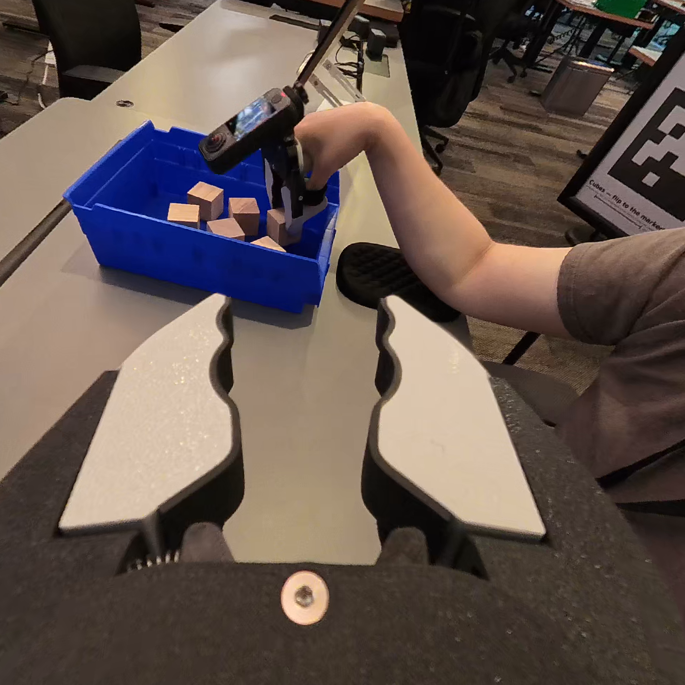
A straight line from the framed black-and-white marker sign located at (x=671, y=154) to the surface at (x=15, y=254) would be 99.0 cm long.
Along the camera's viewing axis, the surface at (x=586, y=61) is 346.8 cm out.
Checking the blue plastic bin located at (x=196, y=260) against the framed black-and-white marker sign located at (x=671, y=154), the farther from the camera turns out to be the framed black-and-white marker sign.
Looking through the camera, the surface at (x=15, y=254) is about 43.9 cm away.
